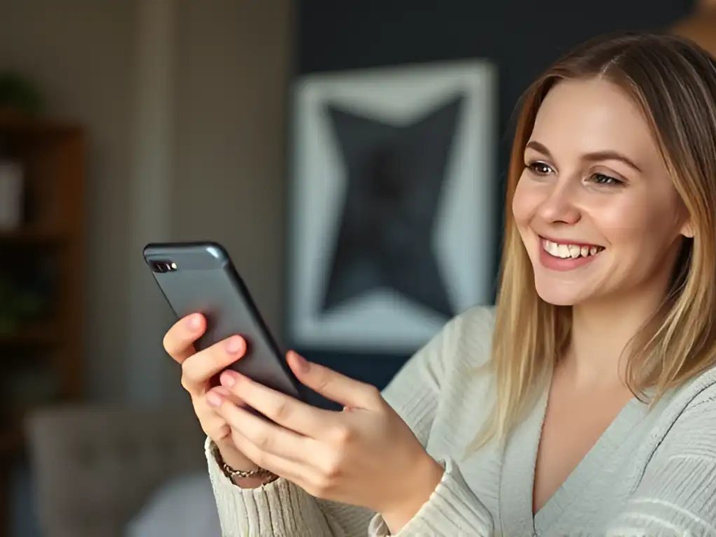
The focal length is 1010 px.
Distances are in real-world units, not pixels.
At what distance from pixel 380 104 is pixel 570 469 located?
3014 millimetres

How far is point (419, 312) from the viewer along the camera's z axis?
4.03m

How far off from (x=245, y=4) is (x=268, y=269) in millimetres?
1192

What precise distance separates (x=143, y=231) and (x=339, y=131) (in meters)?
0.93

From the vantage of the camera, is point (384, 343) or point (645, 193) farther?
point (384, 343)

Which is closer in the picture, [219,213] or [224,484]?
[224,484]

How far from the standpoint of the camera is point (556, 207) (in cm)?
121

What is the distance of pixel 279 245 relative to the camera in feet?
15.1

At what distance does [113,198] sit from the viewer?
14.0ft

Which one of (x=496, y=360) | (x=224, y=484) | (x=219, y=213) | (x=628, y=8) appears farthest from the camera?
(x=219, y=213)

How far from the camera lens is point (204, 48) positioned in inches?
174

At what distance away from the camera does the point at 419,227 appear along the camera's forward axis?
401 centimetres

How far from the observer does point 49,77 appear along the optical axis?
13.3 feet

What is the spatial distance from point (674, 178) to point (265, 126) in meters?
3.54

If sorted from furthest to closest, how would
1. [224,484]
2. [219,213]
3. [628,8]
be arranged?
[219,213] → [628,8] → [224,484]

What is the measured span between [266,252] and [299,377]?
370cm

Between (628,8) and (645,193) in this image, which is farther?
(628,8)

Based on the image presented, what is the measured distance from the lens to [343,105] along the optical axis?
4196 millimetres

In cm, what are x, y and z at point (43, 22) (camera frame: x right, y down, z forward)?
(-125, -97, 404)

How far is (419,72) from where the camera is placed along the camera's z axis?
158 inches

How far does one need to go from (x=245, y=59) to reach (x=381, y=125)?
2.69ft

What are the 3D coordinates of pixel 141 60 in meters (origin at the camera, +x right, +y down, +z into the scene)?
(-0.92, -0.89, 4.34)

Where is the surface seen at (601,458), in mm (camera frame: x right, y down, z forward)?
(289, 226, 1188)
